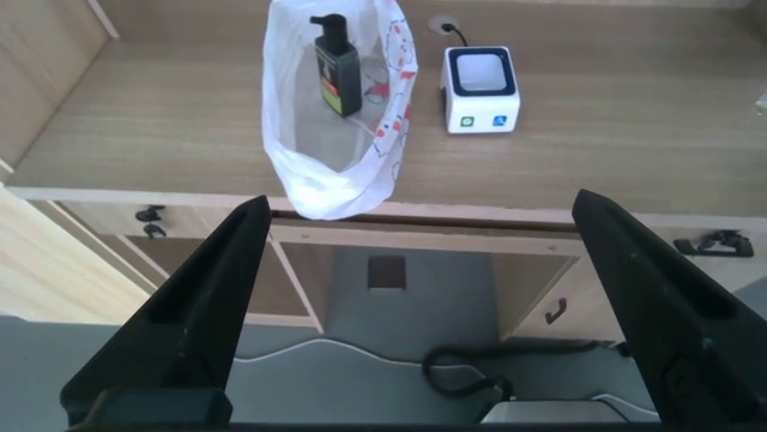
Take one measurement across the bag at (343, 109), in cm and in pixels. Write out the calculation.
Actual size: about 17.6 cm
Edge pixels: (263, 109), (409, 109)
Apparent size = 409 - 263 = 146 px
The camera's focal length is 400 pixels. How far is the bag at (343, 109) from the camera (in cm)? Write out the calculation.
Depth = focal length * actual size / apparent size = 400 * 17.6 / 146 = 48.2 cm
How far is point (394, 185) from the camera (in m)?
0.488
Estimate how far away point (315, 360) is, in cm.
107.8
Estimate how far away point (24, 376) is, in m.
1.099
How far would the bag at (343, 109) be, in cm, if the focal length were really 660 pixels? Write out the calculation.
Depth = focal length * actual size / apparent size = 660 * 17.6 / 146 = 79.6 cm
